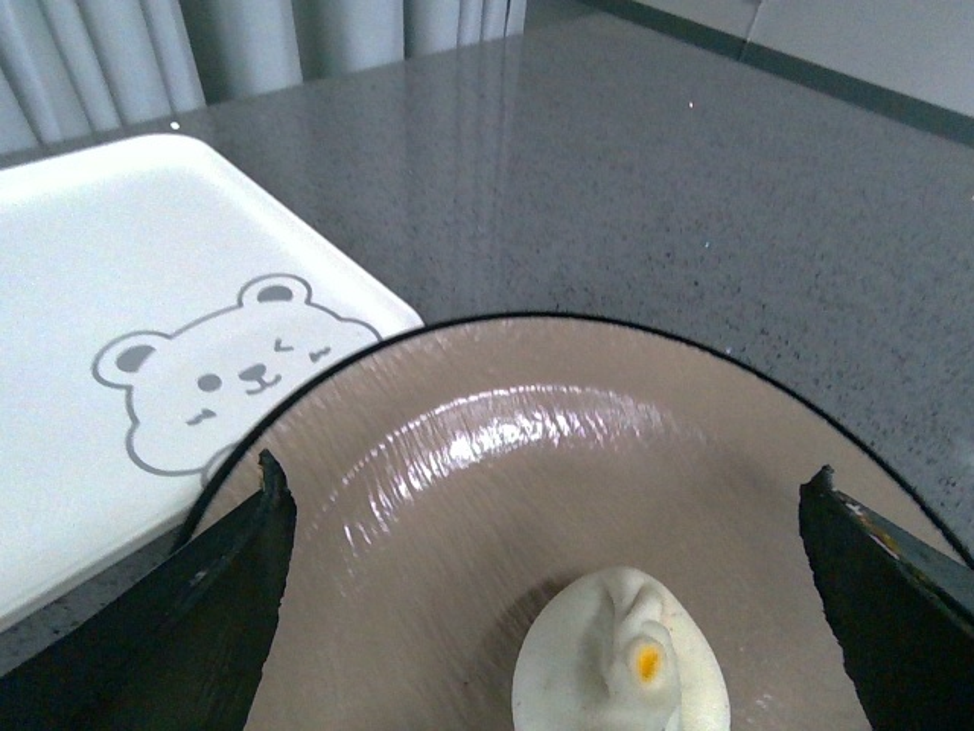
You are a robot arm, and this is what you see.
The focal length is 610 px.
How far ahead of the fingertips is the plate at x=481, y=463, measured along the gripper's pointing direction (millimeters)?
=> 89
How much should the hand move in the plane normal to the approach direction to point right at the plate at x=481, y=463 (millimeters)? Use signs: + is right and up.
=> (-11, -62)
